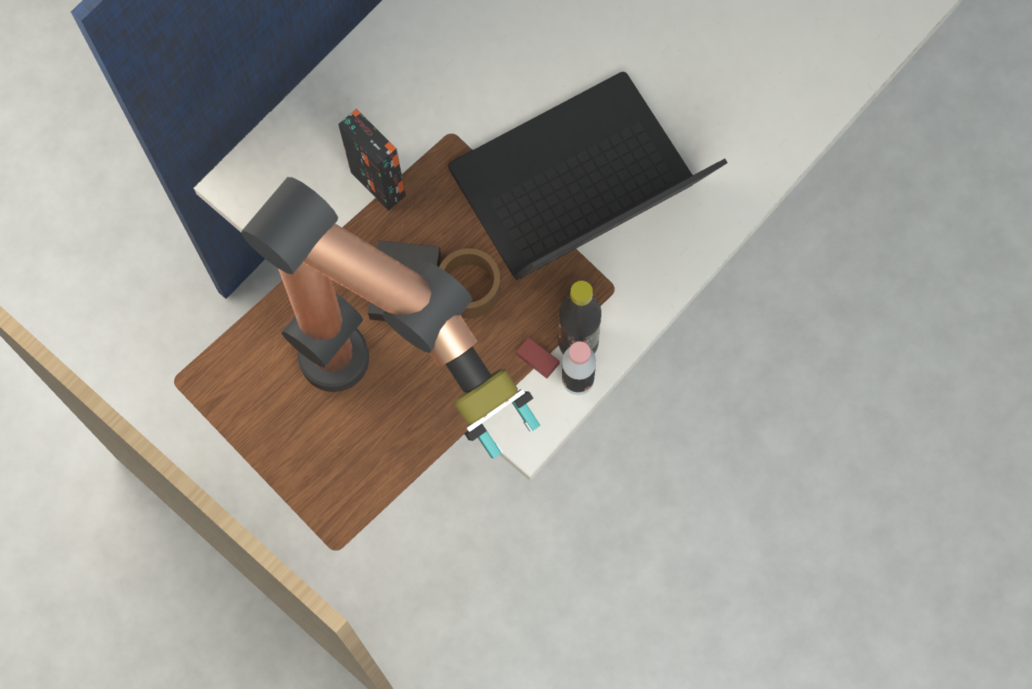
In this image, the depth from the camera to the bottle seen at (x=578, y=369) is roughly 2.6m.
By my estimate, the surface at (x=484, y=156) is 2.8m from the camera.
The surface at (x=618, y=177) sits 2.8m from the camera.
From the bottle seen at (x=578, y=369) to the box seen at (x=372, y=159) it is 0.4m.
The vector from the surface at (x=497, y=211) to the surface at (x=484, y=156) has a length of 0.1m.
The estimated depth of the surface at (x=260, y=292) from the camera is 3.4m.
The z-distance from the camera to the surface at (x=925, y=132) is 3.5m.
